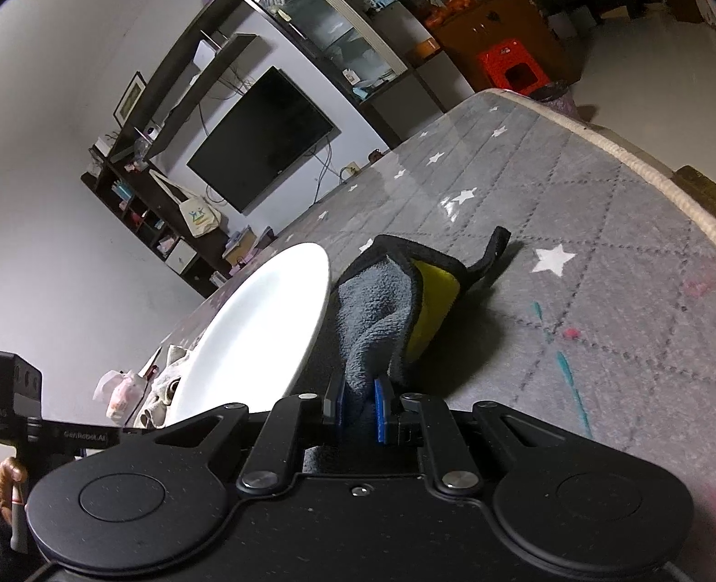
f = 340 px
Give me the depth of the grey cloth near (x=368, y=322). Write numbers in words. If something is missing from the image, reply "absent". Fifteen centimetres
